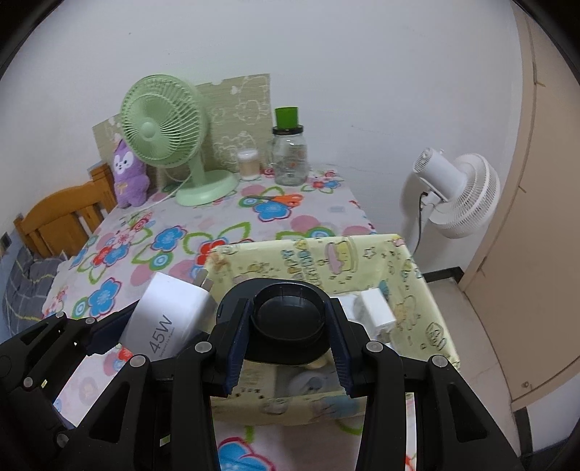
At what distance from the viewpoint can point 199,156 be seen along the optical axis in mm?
480

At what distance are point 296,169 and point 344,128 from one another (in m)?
0.230

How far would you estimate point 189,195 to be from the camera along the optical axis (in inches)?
19.58

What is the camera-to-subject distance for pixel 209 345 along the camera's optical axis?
0.258 feet

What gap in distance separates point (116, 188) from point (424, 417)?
759mm

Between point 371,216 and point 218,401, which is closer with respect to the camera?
point 218,401

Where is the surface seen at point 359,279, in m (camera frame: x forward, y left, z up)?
(0.243, -0.081, -0.035)

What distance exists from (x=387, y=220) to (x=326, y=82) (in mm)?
538

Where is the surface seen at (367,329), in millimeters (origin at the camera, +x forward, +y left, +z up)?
(212, -83, -85)

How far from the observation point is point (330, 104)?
518mm

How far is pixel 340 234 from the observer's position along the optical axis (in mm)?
376

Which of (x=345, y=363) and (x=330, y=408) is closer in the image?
(x=345, y=363)

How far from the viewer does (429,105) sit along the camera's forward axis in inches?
19.55

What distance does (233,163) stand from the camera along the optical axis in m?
0.615

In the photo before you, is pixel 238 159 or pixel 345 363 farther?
pixel 238 159

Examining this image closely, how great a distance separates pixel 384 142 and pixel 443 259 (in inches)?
31.83

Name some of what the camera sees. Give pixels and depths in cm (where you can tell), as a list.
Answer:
- white floor fan (456, 188): 48.5 cm
- wooden chair (61, 213)
- yellow patterned fabric box (409, 311): 17.7 cm
- purple plush toy (127, 173): 48.5 cm
- small jar (248, 164): 54.5 cm
- green desk fan (170, 134): 34.3 cm

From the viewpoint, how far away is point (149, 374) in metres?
0.061
